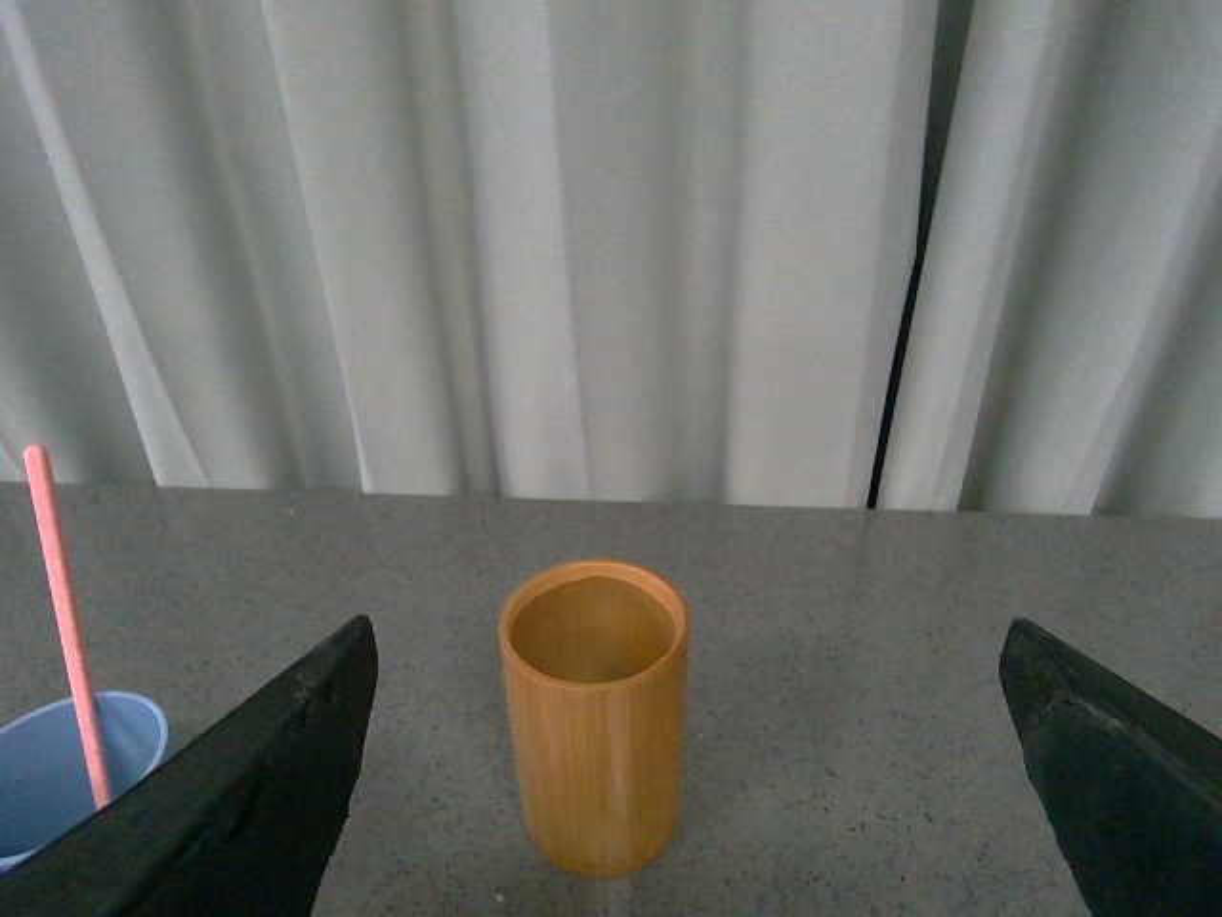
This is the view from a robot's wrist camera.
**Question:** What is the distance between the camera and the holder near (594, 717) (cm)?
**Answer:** Roughly 29.8 cm.

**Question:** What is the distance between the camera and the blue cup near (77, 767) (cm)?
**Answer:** Roughly 32.8 cm.

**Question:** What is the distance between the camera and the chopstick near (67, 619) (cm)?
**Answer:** Roughly 31.4 cm.

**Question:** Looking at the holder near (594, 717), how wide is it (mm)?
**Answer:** That'd be about 74 mm.

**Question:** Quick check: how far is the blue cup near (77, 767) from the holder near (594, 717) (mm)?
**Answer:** About 231 mm.

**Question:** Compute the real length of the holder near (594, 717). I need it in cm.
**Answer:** I'd guess 14.9 cm.

